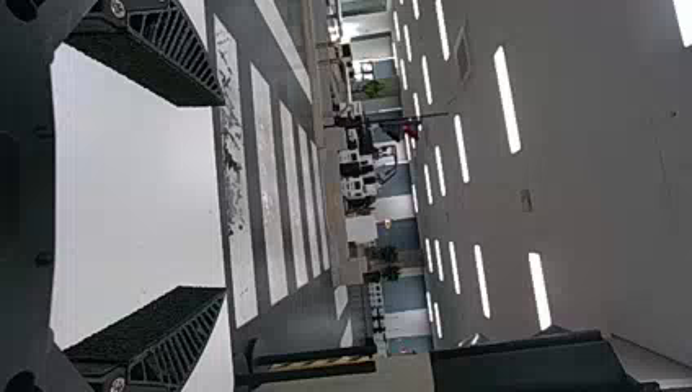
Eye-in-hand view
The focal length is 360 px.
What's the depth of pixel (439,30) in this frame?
About 274.1 in.
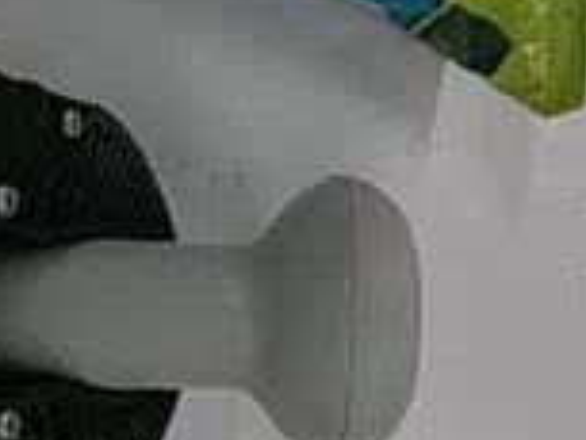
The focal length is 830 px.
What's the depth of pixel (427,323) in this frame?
About 11.9 in.
